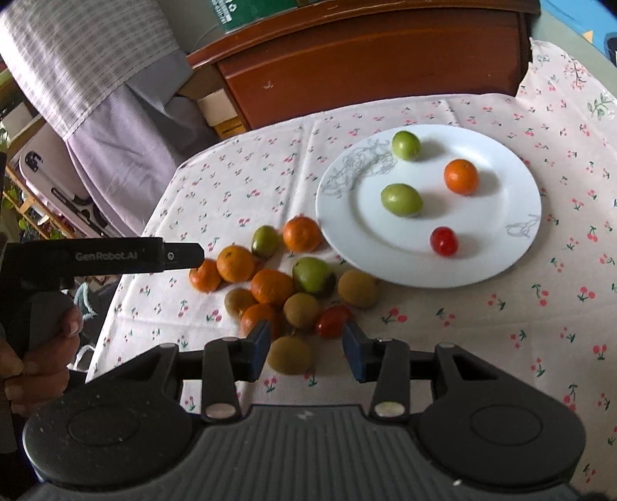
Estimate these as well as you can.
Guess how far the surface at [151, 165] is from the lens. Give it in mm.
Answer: About 561 mm
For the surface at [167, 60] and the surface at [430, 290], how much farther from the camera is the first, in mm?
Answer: About 302 mm
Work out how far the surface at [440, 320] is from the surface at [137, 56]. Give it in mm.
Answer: About 695 mm
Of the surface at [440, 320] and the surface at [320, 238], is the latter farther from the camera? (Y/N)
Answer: Y
